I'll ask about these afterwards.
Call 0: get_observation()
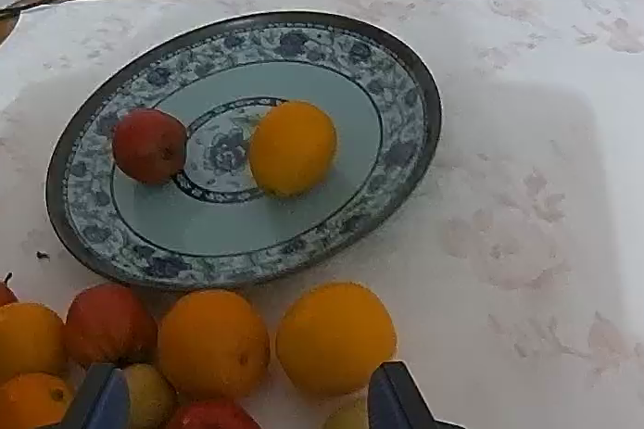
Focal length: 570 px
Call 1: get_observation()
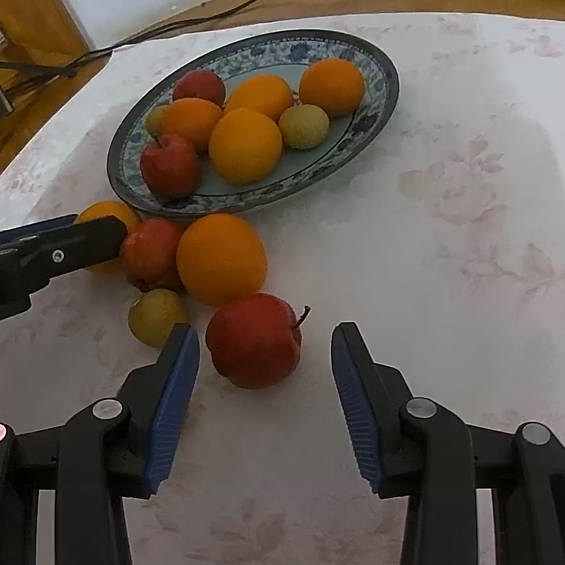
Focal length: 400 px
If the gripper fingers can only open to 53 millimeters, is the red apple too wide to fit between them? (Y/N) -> N
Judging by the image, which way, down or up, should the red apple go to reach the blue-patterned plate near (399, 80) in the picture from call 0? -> up
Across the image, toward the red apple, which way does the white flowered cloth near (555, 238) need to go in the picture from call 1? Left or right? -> left
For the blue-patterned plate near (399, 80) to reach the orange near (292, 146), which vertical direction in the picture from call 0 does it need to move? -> down
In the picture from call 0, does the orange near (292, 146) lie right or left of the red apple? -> right
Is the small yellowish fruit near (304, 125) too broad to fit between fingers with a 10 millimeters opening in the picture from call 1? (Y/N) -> Y
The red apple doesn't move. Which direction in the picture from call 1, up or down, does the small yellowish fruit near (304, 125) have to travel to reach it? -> down
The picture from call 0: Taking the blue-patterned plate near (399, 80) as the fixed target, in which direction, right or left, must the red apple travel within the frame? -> right
